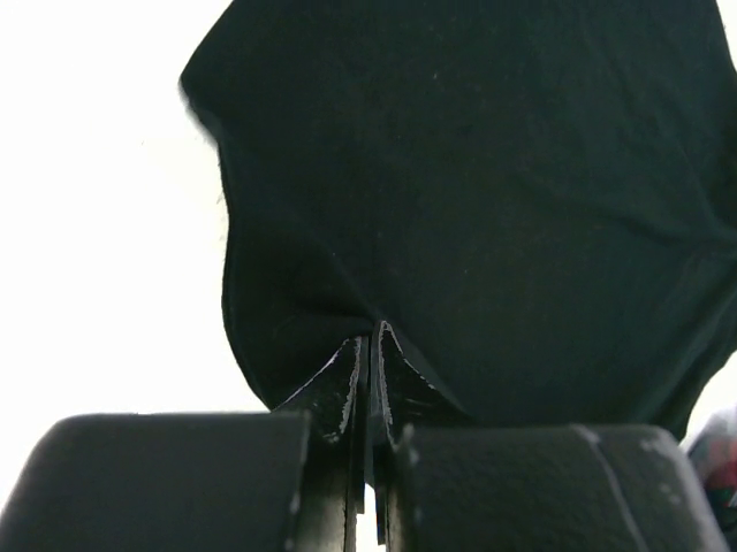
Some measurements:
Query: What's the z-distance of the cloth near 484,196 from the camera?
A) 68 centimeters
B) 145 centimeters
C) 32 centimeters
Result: C
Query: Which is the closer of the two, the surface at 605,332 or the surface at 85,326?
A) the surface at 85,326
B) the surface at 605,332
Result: A
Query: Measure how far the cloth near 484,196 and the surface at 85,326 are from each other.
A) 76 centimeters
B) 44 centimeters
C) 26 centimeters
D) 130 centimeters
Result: C
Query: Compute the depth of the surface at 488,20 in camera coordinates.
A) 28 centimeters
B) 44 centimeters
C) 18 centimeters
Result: A
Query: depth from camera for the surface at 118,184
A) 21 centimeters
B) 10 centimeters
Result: A
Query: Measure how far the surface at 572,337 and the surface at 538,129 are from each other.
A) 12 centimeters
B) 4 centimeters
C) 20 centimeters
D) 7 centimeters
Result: C
